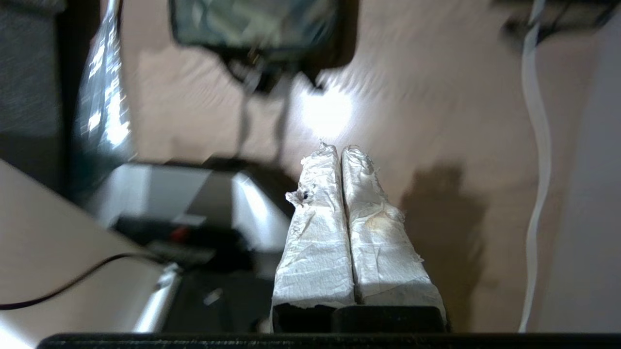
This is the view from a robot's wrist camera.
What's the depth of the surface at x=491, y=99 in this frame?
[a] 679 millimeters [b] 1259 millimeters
a

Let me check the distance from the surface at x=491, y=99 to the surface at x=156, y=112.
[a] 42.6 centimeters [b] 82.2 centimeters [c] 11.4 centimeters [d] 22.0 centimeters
b

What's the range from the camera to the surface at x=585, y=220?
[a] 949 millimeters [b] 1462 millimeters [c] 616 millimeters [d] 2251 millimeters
c

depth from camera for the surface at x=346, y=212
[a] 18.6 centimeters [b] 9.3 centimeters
b

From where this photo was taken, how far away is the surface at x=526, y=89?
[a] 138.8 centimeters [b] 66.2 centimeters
b

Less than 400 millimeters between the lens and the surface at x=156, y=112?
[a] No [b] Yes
a

